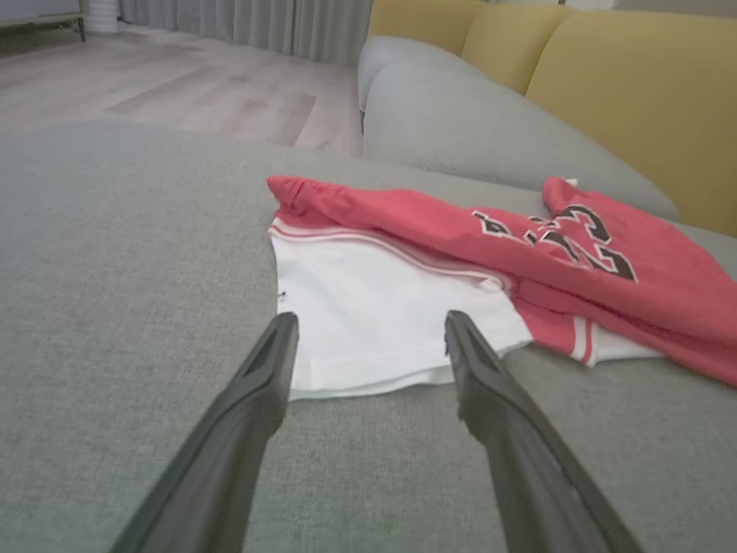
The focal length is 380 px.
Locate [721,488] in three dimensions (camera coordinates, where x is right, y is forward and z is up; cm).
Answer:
(17.5, 17.1, -10.5)

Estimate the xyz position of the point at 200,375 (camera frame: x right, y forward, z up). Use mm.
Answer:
(-75, 166, -45)

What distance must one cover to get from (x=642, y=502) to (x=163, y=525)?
7.87 inches

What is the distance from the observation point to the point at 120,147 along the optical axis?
34.0 cm

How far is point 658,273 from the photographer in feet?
0.92

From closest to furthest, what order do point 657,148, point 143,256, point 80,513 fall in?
1. point 80,513
2. point 143,256
3. point 657,148

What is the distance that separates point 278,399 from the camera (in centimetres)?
8.2

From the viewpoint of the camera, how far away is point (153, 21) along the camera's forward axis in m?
3.18

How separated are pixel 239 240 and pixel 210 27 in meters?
3.85

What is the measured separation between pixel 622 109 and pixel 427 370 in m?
1.12

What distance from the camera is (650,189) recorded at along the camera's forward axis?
28.55 inches

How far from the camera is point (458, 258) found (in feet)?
0.79

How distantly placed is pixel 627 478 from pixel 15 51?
2.90m

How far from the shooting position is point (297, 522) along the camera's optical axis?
13.3cm

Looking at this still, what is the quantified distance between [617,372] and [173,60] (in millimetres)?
2856

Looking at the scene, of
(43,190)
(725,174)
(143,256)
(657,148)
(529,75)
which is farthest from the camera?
(529,75)

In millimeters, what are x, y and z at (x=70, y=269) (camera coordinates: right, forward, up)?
(-162, 200, 4)

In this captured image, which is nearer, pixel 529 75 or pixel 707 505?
pixel 707 505

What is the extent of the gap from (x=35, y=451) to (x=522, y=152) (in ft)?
2.44

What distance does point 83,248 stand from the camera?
8.48 inches

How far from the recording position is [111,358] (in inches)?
6.49

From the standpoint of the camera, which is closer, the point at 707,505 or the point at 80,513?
the point at 80,513
